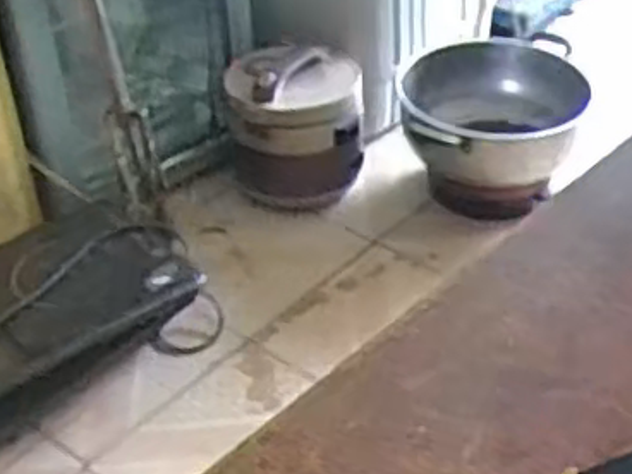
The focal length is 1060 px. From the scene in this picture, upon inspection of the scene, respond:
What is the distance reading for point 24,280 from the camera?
4.559ft

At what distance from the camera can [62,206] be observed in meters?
1.521

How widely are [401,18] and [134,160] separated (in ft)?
1.725

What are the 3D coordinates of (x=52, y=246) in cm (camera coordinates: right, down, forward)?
(-35.3, 1.3, 145.9)

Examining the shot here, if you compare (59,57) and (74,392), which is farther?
(59,57)

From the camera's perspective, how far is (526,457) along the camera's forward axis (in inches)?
13.86

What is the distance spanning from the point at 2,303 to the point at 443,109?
744 millimetres

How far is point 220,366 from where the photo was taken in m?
1.445

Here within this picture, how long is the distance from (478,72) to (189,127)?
48.2 cm

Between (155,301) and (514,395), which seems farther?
(155,301)

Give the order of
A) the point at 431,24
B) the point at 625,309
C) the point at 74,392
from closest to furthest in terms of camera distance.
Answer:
1. the point at 625,309
2. the point at 74,392
3. the point at 431,24

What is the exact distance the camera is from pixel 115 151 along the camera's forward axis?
5.166ft

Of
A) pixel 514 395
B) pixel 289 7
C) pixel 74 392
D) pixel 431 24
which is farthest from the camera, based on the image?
pixel 431 24

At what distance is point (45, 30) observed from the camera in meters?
1.437

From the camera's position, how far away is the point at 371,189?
171.2 cm

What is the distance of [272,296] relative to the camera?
5.078ft

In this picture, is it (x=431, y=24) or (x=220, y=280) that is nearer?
(x=220, y=280)

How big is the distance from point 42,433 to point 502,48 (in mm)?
938

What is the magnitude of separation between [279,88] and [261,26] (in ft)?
0.453

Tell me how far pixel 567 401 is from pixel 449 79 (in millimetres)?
1360

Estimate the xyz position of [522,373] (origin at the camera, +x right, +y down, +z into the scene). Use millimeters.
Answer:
(75, 49, 380)

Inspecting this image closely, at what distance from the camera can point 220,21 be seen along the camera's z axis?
5.520 feet

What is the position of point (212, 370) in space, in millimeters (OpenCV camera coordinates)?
(-139, 179, 1443)
